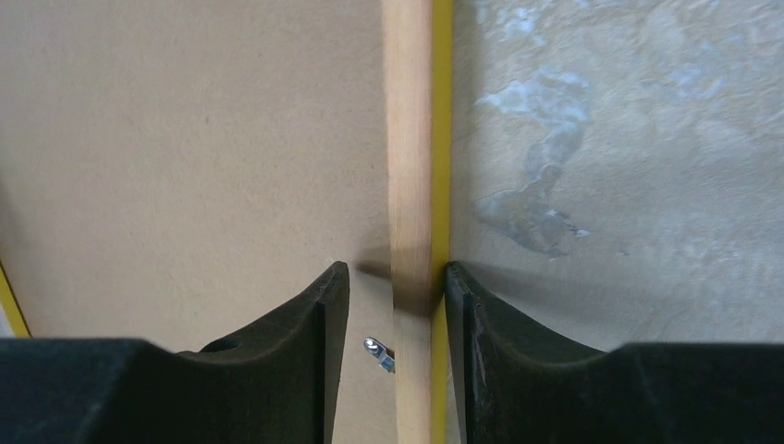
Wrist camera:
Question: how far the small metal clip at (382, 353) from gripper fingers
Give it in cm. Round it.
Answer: Something like 4 centimeters.

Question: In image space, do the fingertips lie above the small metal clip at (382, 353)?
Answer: Yes.

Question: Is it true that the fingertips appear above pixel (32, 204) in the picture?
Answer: No.

